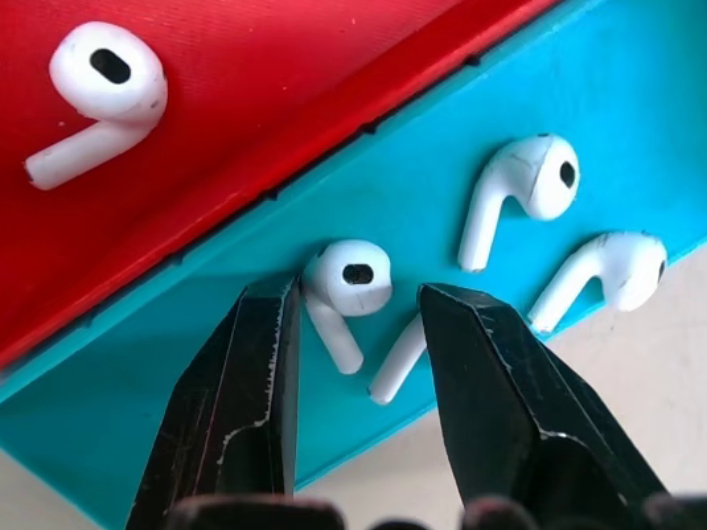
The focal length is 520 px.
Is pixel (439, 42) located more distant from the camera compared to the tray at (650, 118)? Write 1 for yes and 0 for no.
0
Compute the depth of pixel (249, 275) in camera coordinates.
0.100 m
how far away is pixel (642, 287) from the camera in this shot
0.111 m
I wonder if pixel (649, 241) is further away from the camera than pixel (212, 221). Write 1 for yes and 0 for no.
1
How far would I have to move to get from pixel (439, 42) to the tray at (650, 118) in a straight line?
0.056 m
